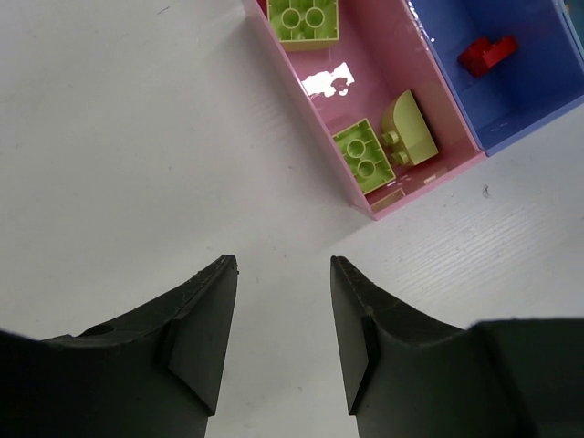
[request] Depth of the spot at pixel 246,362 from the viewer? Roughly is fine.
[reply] Roughly 0.29 m.
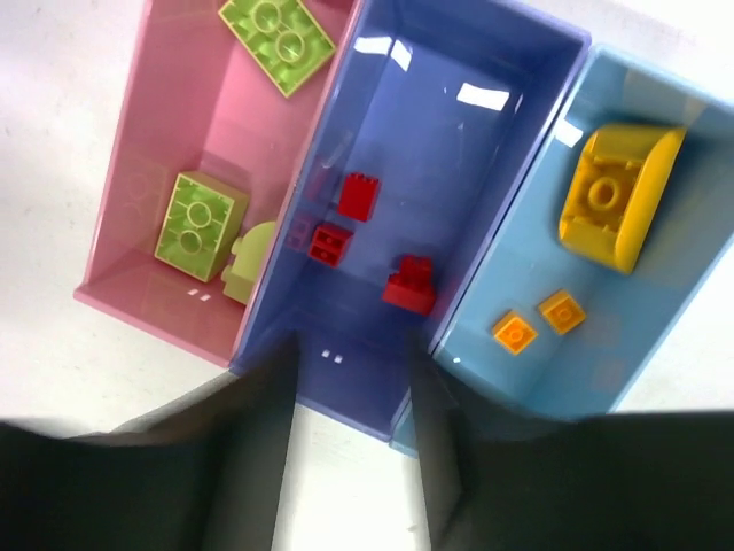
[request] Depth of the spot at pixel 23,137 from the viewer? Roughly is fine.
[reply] Roughly 0.25 m.
